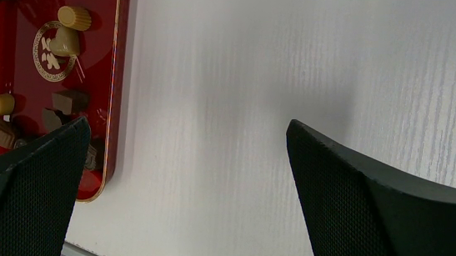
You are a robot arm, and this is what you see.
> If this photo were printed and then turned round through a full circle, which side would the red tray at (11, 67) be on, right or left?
left
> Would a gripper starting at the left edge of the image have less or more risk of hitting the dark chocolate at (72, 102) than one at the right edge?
more
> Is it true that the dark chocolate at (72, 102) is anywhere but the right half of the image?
yes
